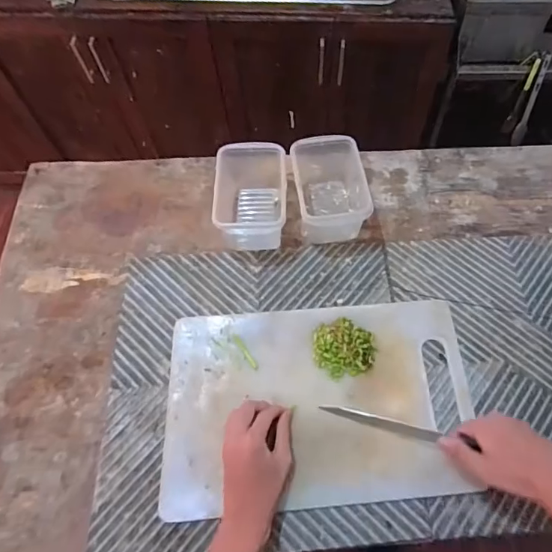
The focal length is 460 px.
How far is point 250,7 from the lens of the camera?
3.878 feet

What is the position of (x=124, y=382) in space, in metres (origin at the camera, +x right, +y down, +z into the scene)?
(-0.199, 0.139, 0.664)

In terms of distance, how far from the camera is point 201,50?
1.269 metres

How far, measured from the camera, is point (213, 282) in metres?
0.715

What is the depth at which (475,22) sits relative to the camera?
1.138 meters

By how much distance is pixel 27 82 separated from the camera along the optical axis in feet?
4.826

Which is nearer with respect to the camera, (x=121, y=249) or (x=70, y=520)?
(x=70, y=520)

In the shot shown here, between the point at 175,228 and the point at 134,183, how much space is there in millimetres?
121

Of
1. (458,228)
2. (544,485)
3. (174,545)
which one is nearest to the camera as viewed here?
(544,485)

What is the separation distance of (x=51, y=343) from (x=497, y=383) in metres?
0.626

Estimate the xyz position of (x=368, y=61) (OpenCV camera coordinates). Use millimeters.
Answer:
(307, -714, 1436)

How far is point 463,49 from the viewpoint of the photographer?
3.919 feet

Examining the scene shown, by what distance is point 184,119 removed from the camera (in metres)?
1.517

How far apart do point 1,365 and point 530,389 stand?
729 millimetres

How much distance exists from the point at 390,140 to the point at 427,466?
4.086 feet

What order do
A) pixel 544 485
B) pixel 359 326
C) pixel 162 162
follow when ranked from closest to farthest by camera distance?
pixel 544 485 < pixel 359 326 < pixel 162 162

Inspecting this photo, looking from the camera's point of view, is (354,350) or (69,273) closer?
(354,350)

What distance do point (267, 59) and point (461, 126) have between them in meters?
0.736

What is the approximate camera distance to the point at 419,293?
0.686 m

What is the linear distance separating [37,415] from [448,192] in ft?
2.287

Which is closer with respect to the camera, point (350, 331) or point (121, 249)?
point (350, 331)

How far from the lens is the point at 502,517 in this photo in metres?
0.555

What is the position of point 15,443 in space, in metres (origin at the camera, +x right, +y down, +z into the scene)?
(-0.326, 0.208, 0.650)
